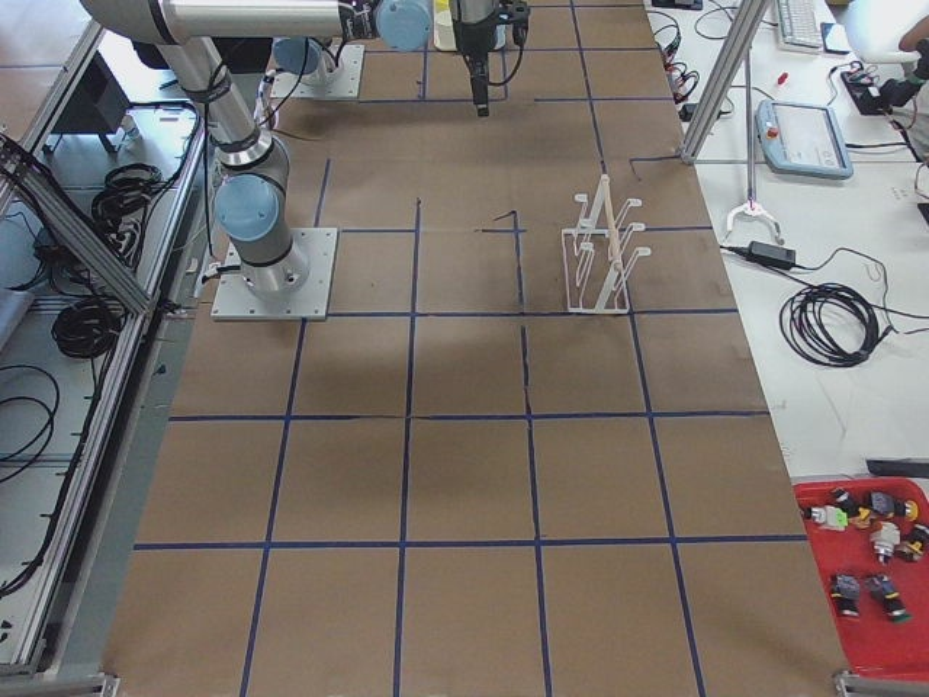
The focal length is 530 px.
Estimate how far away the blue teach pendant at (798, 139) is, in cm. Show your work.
Endpoints: (756, 139), (841, 139)
Real size ~ 23.3 cm
Size in pixels = 841 - 756 = 85 px
Distance = focal length * real size / size in pixels = 530 * 23.3 / 85 = 145.3 cm
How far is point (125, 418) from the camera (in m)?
1.934
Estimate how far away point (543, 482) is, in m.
1.002
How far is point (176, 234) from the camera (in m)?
2.202
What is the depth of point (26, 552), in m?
1.562
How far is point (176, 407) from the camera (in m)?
1.076
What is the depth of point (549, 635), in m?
0.873
